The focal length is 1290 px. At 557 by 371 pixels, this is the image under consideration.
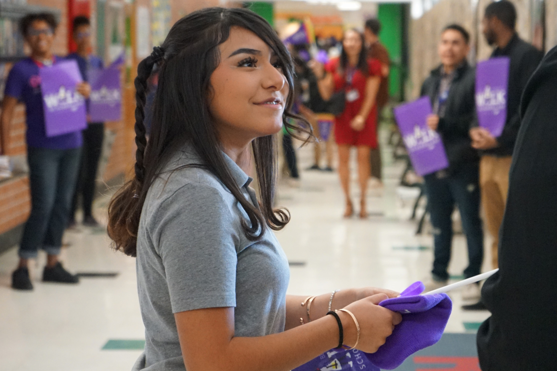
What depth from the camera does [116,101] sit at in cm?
1138

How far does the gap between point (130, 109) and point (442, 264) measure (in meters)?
9.85

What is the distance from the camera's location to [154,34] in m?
20.0

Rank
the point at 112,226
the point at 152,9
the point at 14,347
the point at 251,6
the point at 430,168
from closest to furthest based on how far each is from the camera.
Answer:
the point at 112,226, the point at 251,6, the point at 14,347, the point at 430,168, the point at 152,9

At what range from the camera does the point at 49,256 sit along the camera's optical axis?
907cm

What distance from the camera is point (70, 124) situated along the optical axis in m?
8.84

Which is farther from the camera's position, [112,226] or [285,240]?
[285,240]

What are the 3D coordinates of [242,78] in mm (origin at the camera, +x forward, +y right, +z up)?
(2490, -70, 207)

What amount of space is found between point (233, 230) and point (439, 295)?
1.61 ft

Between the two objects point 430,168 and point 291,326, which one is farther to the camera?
point 430,168

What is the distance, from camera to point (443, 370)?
6.07 m

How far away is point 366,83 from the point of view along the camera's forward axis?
13187 mm

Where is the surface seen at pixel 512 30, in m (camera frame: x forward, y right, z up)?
(7.57, 1.37, 0.91)

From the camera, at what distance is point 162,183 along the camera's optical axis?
2.32 meters

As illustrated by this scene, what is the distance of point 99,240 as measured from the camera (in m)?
11.6

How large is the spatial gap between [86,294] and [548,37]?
3.66 metres

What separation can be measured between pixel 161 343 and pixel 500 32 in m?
5.52

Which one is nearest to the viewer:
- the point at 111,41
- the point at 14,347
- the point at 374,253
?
the point at 14,347

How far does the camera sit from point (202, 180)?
2.26 m

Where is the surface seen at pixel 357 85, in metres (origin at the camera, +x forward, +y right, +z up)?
(13.18, 0.81, 1.03)

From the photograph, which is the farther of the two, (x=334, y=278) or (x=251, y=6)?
(x=334, y=278)

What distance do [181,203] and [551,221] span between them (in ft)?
2.21

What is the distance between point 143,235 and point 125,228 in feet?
1.20
